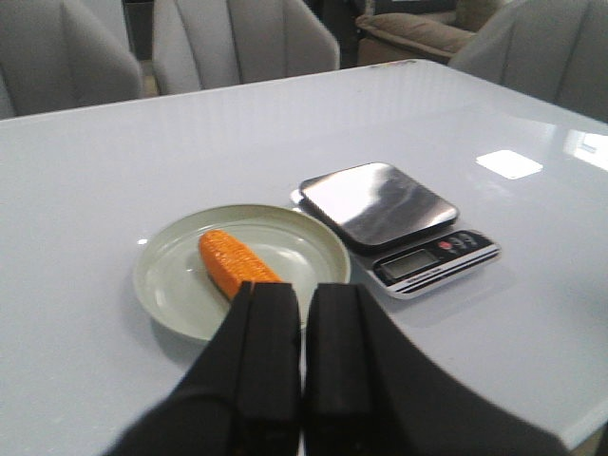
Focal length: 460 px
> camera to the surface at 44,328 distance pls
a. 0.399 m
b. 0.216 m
a. 0.399 m
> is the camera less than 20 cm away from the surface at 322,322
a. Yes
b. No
a. Yes
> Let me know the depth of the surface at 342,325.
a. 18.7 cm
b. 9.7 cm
b. 9.7 cm
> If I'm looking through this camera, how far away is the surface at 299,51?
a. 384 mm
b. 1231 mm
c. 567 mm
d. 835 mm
b. 1231 mm
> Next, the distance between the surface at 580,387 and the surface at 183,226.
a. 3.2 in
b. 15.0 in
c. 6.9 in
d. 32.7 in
b. 15.0 in
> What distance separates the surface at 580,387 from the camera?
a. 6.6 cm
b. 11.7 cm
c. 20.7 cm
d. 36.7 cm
d. 36.7 cm
